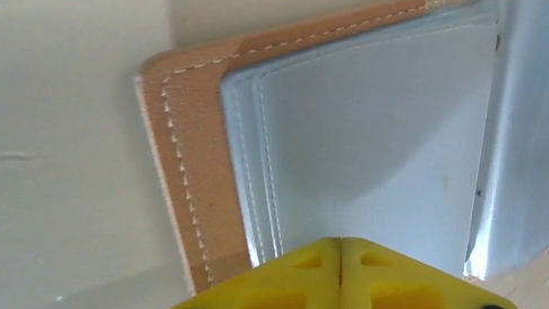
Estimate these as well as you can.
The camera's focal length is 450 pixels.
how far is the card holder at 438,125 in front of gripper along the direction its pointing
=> Roughly 2.2 centimetres.
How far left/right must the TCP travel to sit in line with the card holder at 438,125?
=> 2.3 centimetres right.
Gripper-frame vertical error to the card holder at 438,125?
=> 2.0 centimetres up.
